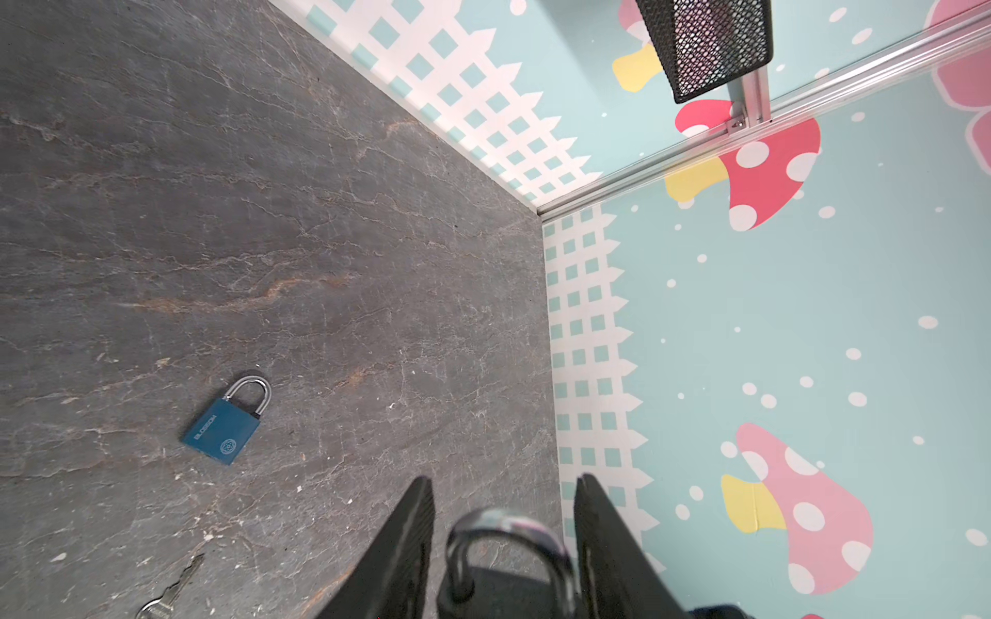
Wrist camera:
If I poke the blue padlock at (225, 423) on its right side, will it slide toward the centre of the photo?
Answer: no
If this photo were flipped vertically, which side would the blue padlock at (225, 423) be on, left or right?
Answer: left
